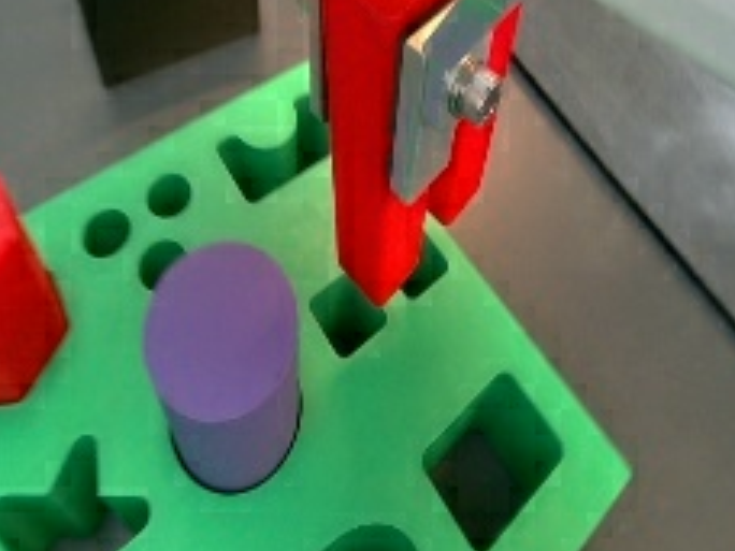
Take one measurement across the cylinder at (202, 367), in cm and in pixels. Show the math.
Physical span ~ 4.4 cm
Endpoints: (150, 370), (295, 364)
Apparent span = sqrt((295 - 150)**2 + (370 - 364)**2) = 145 px
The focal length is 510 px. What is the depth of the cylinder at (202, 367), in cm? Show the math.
Depth = focal length * physical span / apparent span = 510 * 4.4 / 145 = 15.5 cm
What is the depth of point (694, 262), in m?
0.31
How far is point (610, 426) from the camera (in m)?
0.26
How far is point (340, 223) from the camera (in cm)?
17.8
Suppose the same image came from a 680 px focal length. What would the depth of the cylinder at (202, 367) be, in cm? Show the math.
Depth = focal length * physical span / apparent span = 680 * 4.4 / 145 = 20.6 cm
